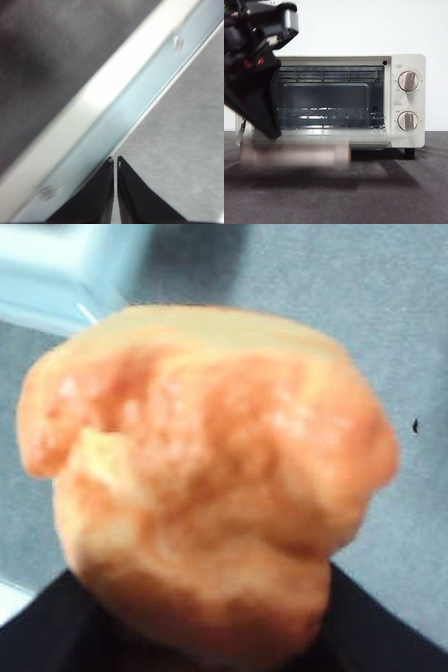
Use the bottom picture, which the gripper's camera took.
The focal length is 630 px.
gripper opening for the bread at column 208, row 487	4.6 centimetres
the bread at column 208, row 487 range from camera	7.4 centimetres
